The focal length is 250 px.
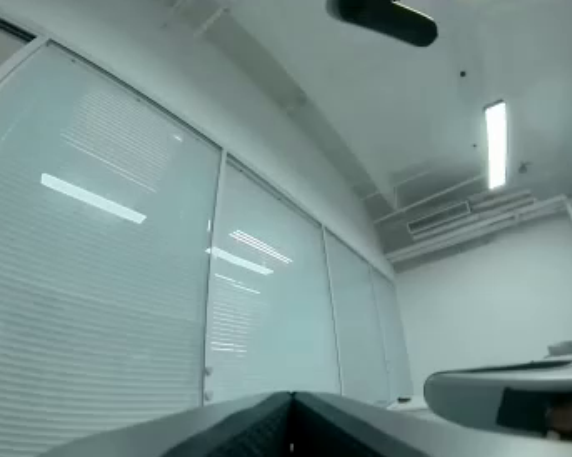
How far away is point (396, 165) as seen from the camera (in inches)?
108.11

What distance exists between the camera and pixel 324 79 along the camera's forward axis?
1977 mm

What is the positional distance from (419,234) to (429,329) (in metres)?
1.277

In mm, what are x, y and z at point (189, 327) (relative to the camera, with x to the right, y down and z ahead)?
(-353, 350, 826)

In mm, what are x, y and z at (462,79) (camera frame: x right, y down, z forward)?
(1498, -1352, 1820)

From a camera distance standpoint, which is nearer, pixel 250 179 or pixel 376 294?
pixel 250 179

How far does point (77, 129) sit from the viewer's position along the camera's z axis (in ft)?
2.444

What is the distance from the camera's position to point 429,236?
312.7 centimetres

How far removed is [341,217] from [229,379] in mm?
1883

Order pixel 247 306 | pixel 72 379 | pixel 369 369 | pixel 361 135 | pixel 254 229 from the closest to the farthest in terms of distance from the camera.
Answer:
pixel 72 379, pixel 247 306, pixel 254 229, pixel 369 369, pixel 361 135

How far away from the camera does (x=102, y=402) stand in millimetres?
494

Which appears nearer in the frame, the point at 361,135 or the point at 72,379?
the point at 72,379

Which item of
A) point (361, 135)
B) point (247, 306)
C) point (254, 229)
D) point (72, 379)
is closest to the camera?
point (72, 379)

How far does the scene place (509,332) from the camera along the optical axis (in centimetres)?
228.6

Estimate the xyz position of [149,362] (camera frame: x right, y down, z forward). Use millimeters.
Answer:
(-434, 407, 657)

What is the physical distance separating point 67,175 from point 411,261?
11.947 ft

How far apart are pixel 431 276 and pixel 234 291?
2977 mm

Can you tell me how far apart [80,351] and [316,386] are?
46.65 inches

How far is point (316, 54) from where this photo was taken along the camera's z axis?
180.0 cm

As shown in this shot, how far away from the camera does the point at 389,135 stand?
7.975ft

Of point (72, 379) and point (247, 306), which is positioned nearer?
point (72, 379)

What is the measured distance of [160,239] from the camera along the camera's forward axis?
878mm

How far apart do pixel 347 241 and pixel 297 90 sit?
4.642 feet
